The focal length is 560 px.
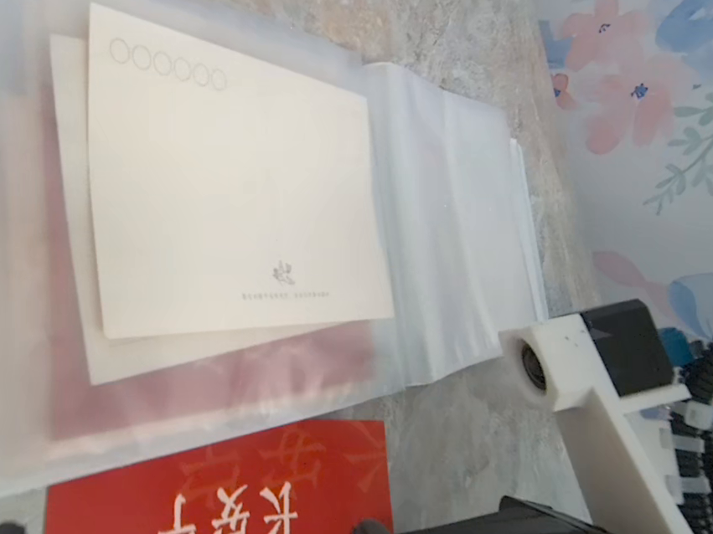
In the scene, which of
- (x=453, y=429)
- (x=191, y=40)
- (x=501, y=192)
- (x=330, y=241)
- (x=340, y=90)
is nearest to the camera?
(x=191, y=40)

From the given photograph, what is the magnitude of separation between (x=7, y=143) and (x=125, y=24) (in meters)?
0.057

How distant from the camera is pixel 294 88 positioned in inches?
8.81

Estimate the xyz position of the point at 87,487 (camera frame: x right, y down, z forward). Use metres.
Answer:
(-0.076, 0.060, 0.150)

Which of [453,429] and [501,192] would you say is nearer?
[453,429]

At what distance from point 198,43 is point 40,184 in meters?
0.080

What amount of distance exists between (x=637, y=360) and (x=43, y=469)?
21.6 centimetres

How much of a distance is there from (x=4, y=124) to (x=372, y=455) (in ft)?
0.681

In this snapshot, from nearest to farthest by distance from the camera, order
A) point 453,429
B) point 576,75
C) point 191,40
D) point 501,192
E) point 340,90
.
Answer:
1. point 191,40
2. point 340,90
3. point 453,429
4. point 501,192
5. point 576,75

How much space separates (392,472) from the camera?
289 millimetres

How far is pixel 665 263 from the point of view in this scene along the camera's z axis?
2.142ft

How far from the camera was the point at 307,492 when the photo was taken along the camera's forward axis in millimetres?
230

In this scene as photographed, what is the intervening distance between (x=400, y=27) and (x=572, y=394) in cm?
21.9

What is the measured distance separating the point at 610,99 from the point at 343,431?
509mm

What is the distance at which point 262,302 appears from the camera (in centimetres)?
19.1

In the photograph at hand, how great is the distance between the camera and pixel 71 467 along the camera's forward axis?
0.446ft

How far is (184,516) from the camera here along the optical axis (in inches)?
7.05

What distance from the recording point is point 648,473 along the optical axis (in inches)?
9.60

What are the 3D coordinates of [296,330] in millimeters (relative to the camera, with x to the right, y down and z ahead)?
(-23, 21, 205)

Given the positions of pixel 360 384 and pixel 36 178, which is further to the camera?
pixel 360 384

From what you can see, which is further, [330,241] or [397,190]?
[397,190]

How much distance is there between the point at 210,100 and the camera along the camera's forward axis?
0.602ft

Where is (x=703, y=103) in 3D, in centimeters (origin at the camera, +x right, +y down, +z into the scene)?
(29.6, -14.2, 61.0)
